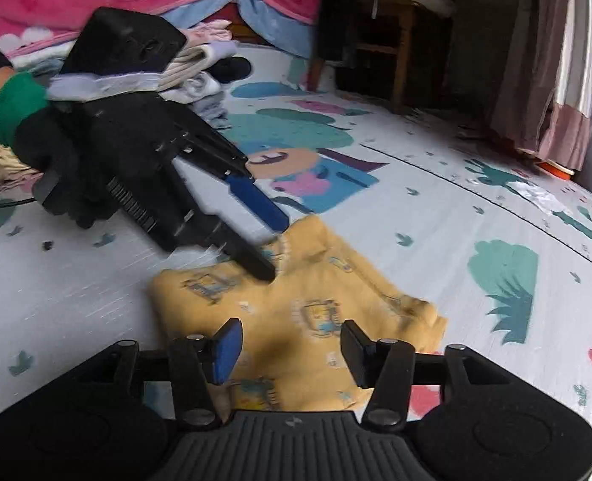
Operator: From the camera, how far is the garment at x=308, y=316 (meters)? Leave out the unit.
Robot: 0.198
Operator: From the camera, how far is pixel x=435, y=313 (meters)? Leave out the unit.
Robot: 0.201
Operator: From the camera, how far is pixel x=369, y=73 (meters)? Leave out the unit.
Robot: 1.199
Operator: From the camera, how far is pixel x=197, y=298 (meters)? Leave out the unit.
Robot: 0.194
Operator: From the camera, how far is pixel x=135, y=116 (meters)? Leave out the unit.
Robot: 0.164
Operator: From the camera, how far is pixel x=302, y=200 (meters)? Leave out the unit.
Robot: 0.388
